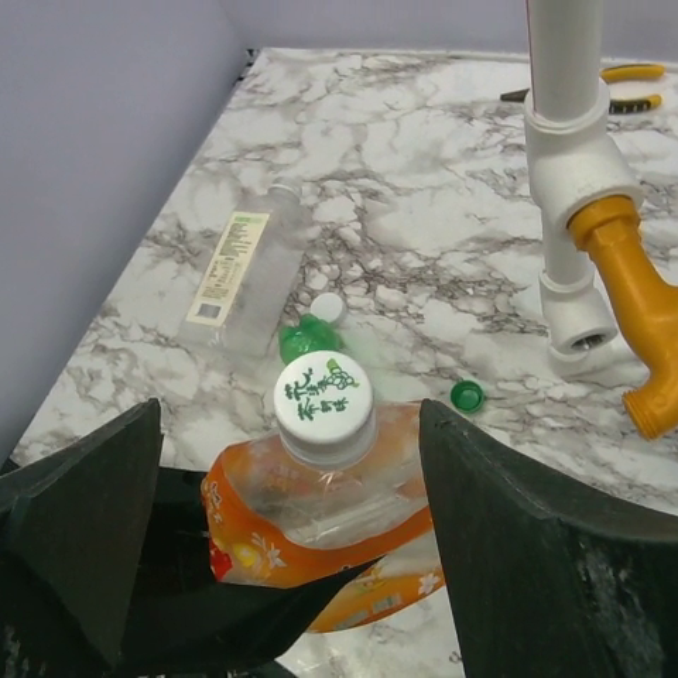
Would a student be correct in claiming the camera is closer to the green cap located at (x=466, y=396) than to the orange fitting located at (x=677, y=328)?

no

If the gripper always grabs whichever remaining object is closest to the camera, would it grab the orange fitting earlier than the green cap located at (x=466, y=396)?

yes

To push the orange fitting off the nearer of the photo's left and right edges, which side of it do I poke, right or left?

left

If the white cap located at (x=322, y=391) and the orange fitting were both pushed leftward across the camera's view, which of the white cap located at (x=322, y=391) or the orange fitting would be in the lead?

the white cap

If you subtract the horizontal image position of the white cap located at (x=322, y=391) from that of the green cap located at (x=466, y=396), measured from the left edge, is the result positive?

yes

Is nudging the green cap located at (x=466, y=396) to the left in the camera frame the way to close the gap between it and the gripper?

yes

